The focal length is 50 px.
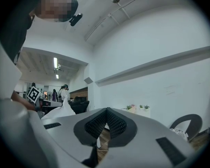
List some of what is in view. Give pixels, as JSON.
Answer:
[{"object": "sheet", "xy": [60, 112]}]

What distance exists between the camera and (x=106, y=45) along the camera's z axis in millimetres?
1376

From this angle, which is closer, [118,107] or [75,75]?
[118,107]

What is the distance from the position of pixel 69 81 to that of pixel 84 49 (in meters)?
5.541

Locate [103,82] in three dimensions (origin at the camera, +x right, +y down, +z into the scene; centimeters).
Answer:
(-5.7, -4.6, 155.8)

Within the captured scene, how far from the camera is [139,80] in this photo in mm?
841

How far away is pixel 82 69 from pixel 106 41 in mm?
2088

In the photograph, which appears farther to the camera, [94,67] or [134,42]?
[94,67]

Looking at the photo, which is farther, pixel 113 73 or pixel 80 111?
pixel 80 111

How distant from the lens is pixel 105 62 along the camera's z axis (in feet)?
4.407

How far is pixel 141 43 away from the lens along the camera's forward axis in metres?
0.674

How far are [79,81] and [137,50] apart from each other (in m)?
3.103

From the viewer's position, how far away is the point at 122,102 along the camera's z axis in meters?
1.039

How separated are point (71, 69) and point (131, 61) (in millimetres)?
3850

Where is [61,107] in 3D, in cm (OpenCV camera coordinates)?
(-23.7, 12.9, 22.2)

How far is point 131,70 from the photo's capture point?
893 mm

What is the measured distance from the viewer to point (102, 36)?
5.130 ft

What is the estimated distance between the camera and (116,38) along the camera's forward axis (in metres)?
1.112
